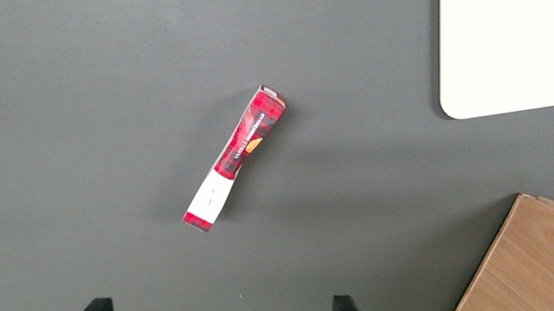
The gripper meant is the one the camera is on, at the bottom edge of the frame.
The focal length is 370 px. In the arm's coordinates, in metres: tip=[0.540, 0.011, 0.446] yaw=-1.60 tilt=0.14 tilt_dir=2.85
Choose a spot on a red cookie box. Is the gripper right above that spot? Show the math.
Red cookie box: pixel (234, 158)
Spot straight below the gripper: (247, 139)
Gap right in the picture ≈ -0.018 m
Gap up in the picture ≈ -0.027 m
Picture right, in the arm's axes = (cos(yaw), sin(yaw)) = (cos(-1.60), sin(-1.60)) = (-0.029, -1.000)
Picture up, in the arm's axes = (-sin(yaw), cos(yaw)) = (1.000, -0.029)
Move = gap right × picture right + gap up × picture up = -0.018 × (-0.029, -1.000) + (-0.027) × (1.000, -0.029) = (-0.026, 0.019) m
Target = tip + move = (0.540, 0.011) + (-0.026, 0.019) = (0.514, 0.030) m
Distance to move = √((-0.026)² + 0.019²) = 0.032 m
Lined up (within 0.02 m)? 0.032 ≥ 0.02, so no
